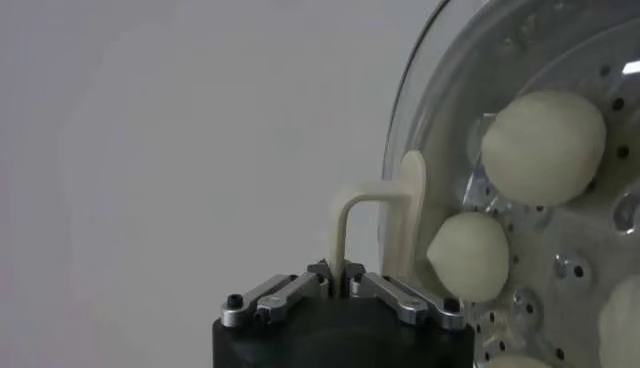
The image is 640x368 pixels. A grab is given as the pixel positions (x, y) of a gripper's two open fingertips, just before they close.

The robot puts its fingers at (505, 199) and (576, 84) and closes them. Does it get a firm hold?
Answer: Yes

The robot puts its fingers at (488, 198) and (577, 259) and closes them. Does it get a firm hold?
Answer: No

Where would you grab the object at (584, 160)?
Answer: [[510, 206], [599, 100]]

